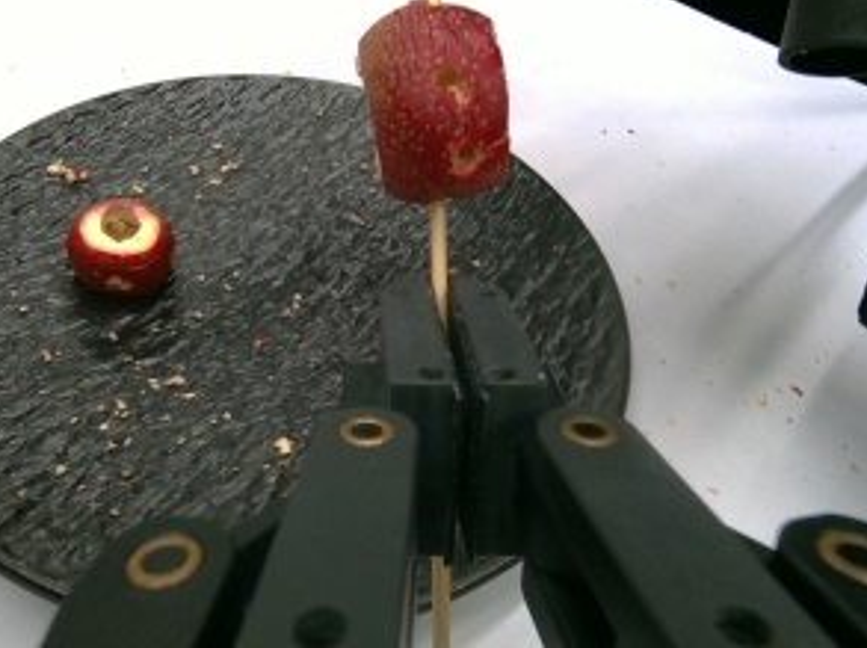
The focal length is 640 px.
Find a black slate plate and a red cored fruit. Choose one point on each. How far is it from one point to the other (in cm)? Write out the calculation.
Black slate plate: at (84, 412), depth ≈ 15.8 cm
Red cored fruit: at (119, 241), depth ≈ 18.6 cm
Gap in the image plane ≈ 4.5 cm
Depth gap = 18.6 - 15.8 = 2.8 cm
Straight-line distance = sqrt(gap in the image plane^2 + depth gap^2) = sqrt(4.5^2 + 2.8^2) = 5.3 cm
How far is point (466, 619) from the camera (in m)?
0.150
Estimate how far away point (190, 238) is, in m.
0.211
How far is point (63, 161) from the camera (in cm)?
21.5
